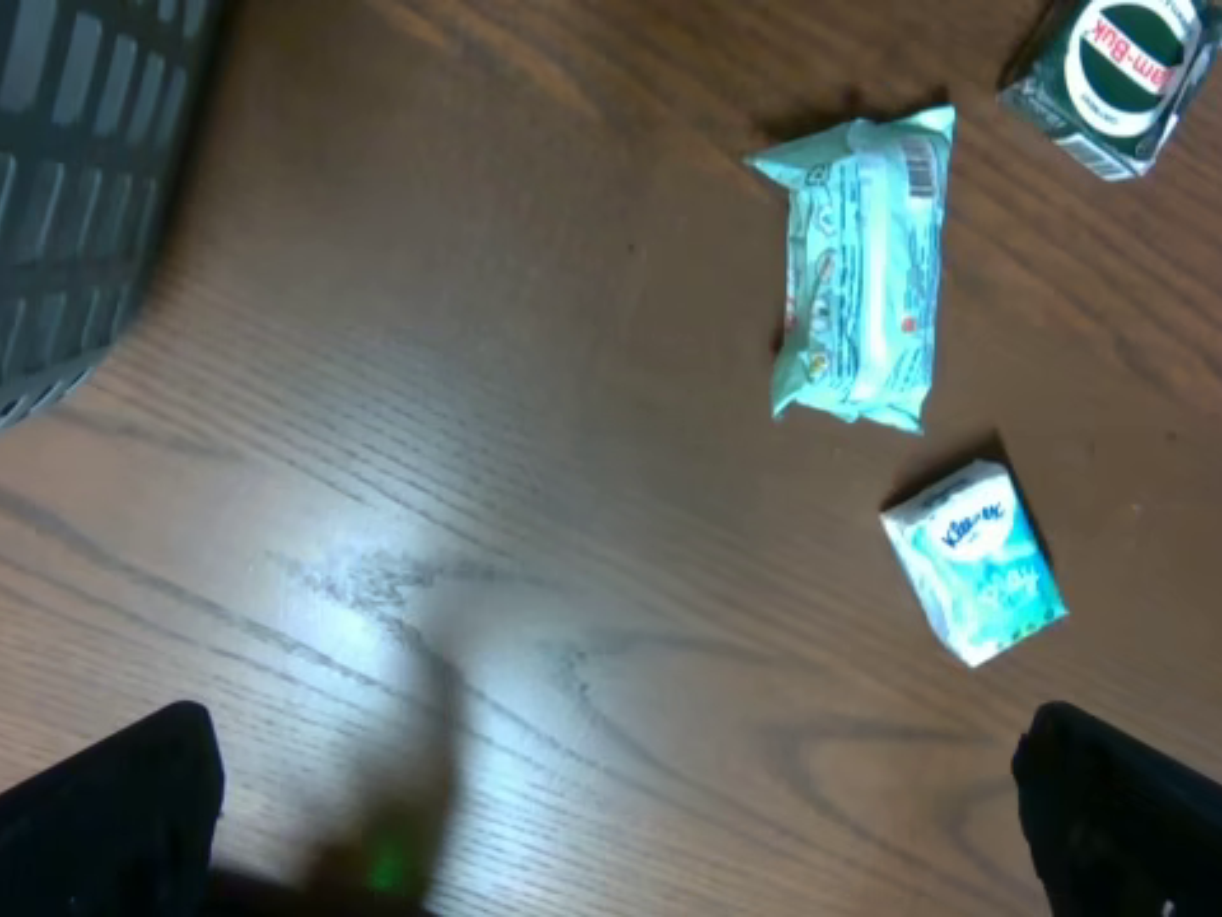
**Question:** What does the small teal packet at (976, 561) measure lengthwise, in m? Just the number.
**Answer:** 0.076

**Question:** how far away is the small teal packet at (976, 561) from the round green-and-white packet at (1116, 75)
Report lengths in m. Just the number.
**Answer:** 0.193

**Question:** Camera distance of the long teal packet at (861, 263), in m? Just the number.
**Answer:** 0.307

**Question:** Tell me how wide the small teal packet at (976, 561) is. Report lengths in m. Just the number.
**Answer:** 0.054

